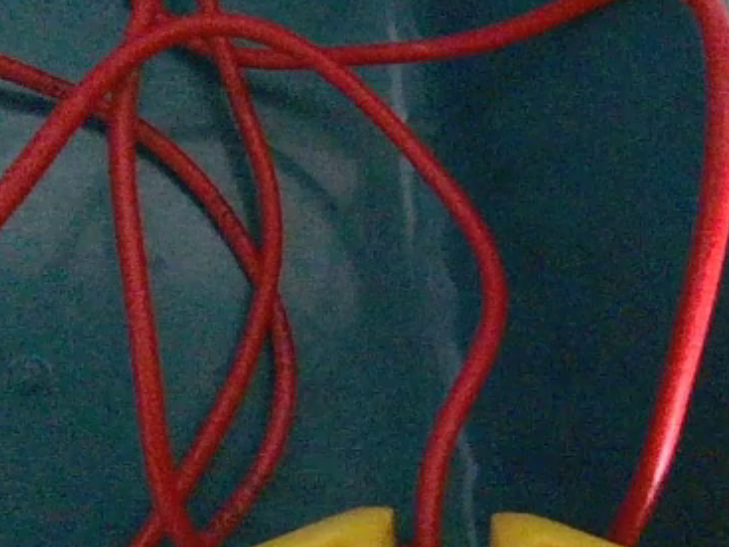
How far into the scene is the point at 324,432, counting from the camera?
~13.2 centimeters
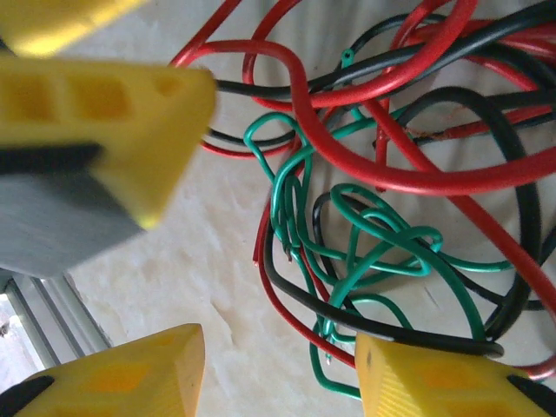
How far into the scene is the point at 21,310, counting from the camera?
~27.9 centimeters
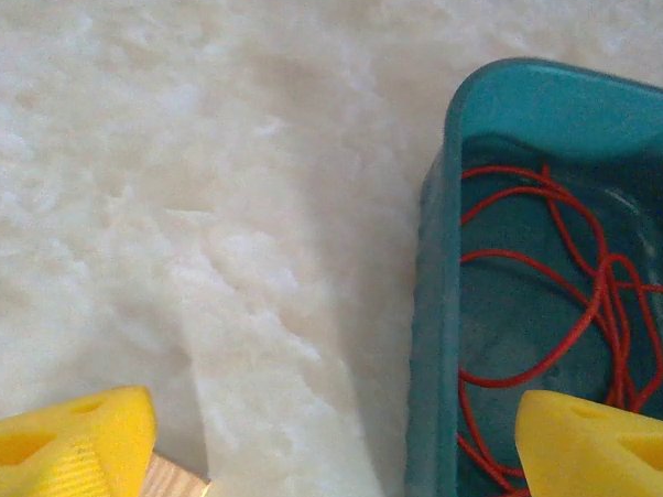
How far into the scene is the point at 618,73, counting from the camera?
~29.8 centimeters
